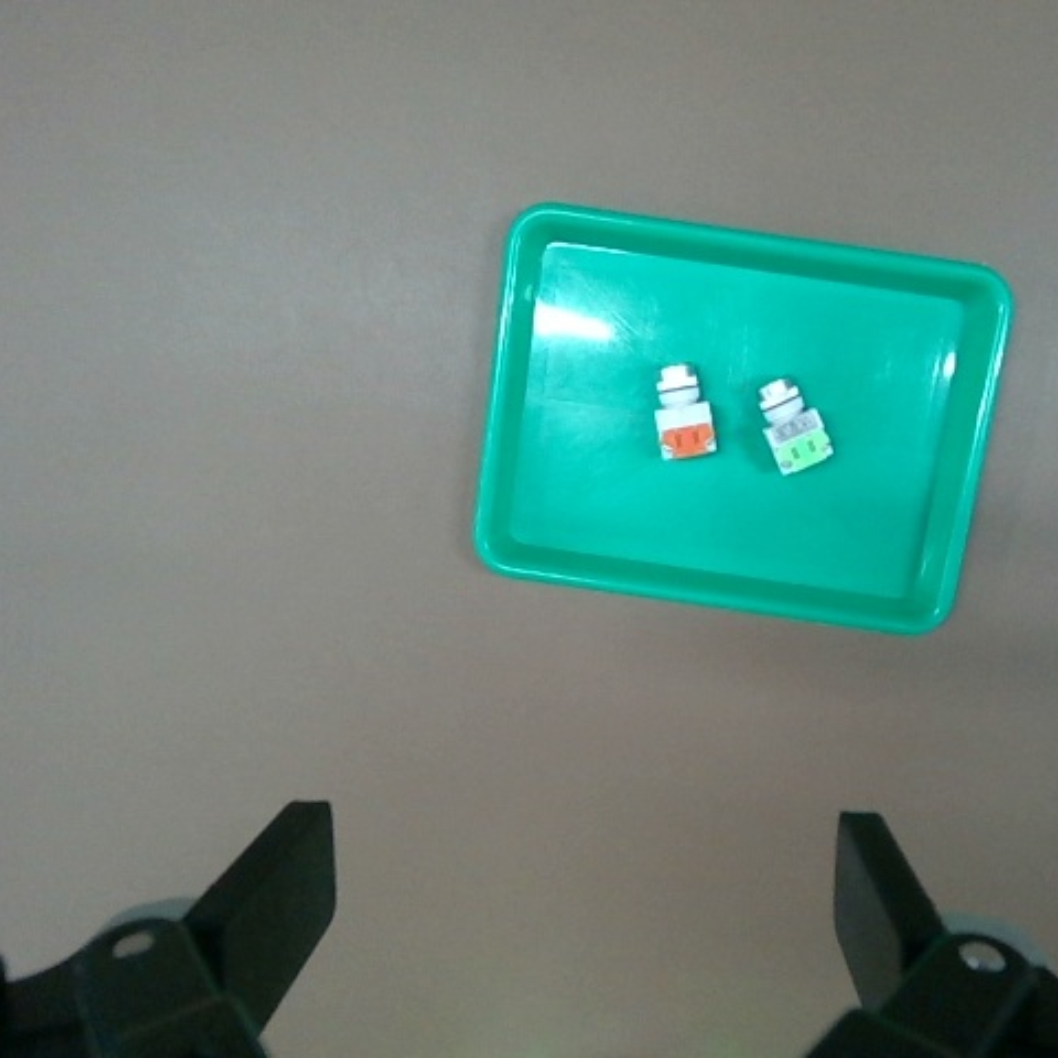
Tell me if the green tray is wider than 0.2 m.
yes
